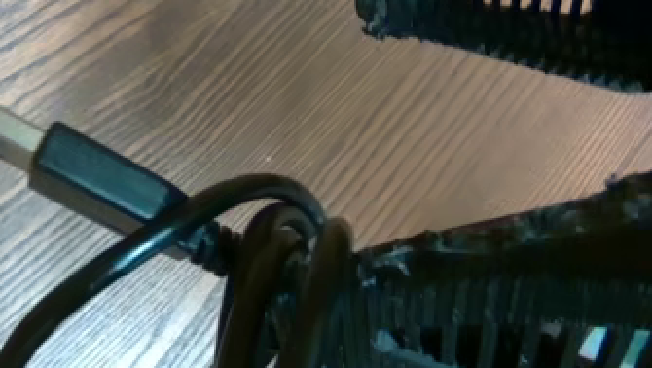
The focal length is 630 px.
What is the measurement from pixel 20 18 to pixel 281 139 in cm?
13.3

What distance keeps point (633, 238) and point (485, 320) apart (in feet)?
0.06

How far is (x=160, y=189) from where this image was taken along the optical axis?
0.10 meters

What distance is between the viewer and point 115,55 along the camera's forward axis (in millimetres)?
251

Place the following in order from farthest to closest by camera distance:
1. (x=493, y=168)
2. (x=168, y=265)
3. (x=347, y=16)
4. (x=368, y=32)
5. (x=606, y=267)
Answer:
(x=493, y=168) → (x=347, y=16) → (x=168, y=265) → (x=368, y=32) → (x=606, y=267)

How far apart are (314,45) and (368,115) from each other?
54mm

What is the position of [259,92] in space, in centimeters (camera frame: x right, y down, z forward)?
(-3.2, -4.3, 30.1)

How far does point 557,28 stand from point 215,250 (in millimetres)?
110

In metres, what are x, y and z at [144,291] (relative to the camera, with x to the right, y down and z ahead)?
(-0.082, 0.048, 0.275)

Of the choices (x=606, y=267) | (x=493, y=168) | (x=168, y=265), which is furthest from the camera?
(x=493, y=168)

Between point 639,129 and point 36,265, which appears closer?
point 36,265

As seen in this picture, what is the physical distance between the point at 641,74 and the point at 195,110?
0.17 m

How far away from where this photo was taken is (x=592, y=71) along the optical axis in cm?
17.0

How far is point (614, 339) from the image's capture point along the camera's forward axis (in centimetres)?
9.0

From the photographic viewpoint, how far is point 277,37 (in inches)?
11.93

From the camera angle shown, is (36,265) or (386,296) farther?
(36,265)

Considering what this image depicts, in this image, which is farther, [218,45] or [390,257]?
[218,45]

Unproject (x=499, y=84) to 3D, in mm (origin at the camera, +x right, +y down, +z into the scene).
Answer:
(106, -61, 424)

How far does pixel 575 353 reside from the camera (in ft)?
0.30

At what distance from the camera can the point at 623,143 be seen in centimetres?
54.7

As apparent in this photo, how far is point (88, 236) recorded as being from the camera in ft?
0.83

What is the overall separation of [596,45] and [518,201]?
30.6 centimetres

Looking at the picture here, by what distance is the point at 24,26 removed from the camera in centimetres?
22.5
